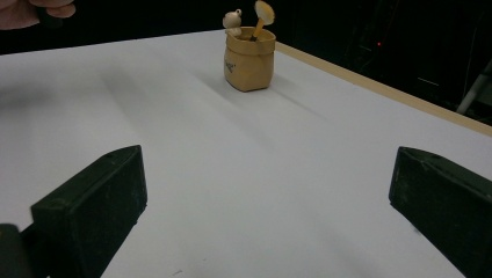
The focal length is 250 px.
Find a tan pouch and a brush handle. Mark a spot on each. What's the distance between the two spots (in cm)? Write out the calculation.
Tan pouch: at (248, 56), depth: about 35.0 cm
Brush handle: at (51, 22), depth: about 32.1 cm
Offset across the image: about 25.5 cm
Depth offset = 35.0 - 32.1 = 2.9 cm
Distance = sqrt(offset across the image^2 + depth offset^2) = sqrt(25.5^2 + 2.9^2) = 25.7 cm
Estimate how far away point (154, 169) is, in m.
0.242
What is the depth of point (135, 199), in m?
0.081
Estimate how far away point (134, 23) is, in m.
0.644
